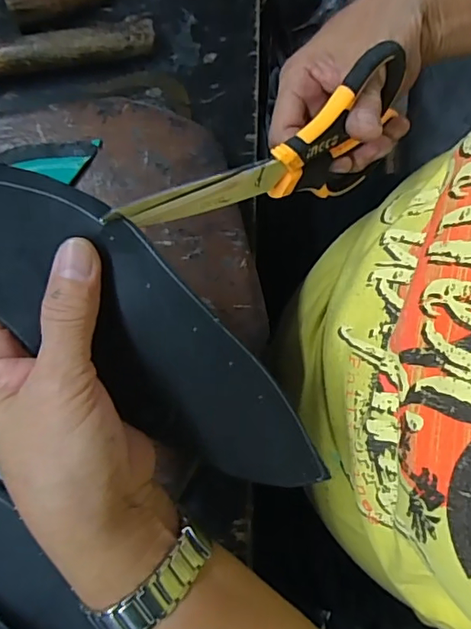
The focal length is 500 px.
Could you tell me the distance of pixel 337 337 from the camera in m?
0.29

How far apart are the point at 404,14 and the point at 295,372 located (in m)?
0.23

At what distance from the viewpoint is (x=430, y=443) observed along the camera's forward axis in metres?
0.20

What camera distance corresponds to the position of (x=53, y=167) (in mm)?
324

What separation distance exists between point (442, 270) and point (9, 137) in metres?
0.28

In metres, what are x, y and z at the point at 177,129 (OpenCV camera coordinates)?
(-0.038, -0.121, 0.336)

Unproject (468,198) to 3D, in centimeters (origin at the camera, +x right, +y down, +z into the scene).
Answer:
(10.1, -5.0, 21.9)

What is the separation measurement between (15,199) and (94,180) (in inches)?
5.34

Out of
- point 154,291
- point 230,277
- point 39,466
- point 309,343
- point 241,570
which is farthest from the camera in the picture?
point 309,343

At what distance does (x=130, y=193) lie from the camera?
12.78 inches

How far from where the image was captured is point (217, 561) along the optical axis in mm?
223

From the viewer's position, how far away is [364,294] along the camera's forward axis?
0.924 ft

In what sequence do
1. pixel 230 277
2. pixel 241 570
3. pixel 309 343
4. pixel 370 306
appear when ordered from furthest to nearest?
pixel 309 343, pixel 230 277, pixel 370 306, pixel 241 570

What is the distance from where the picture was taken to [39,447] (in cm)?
18.0

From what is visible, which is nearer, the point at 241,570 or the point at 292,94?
the point at 241,570

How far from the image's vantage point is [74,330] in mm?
190

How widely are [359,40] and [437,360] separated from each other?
0.18 m

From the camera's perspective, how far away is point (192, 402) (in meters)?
0.23

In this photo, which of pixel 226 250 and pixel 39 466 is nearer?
pixel 39 466

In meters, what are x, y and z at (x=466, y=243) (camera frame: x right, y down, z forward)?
(0.098, -0.030, 0.213)

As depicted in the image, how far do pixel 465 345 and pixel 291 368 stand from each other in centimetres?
17.3

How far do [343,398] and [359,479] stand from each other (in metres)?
0.04
